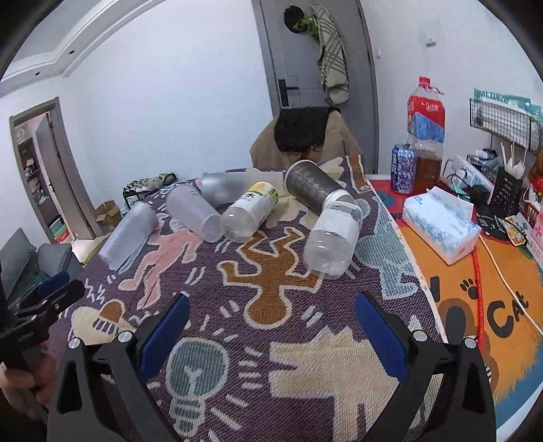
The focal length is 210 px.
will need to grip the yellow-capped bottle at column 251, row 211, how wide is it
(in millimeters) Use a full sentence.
The true width of the yellow-capped bottle at column 251, row 211 is 60 mm.
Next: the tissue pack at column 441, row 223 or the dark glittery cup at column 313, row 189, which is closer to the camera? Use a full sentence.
Of the dark glittery cup at column 313, row 189 and the tissue pack at column 441, row 223, the one nearer the lens is the tissue pack.
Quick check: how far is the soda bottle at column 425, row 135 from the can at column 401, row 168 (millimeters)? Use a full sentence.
The distance of the soda bottle at column 425, row 135 from the can at column 401, row 168 is about 109 mm.
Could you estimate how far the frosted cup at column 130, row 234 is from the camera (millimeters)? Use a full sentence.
Measured from the camera, the frosted cup at column 130, row 234 is 379 mm away.
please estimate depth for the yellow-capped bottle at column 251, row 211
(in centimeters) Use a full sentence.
In this image, the depth of the yellow-capped bottle at column 251, row 211 is roughly 34.5 cm.
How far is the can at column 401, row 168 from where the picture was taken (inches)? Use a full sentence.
The can at column 401, row 168 is at a depth of 15.4 in.
